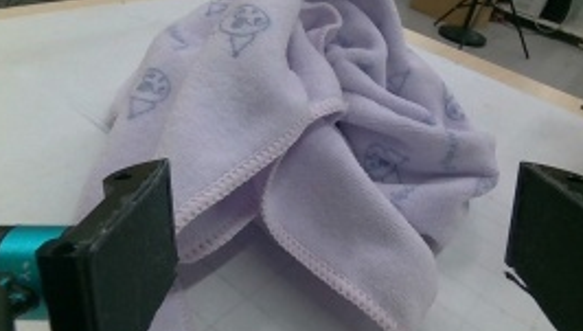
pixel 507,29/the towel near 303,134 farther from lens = pixel 507,29
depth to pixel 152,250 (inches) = 3.4
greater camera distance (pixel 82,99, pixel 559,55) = pixel 559,55
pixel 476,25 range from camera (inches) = 109.5
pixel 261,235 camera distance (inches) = 8.7
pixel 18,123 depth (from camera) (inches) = 10.3
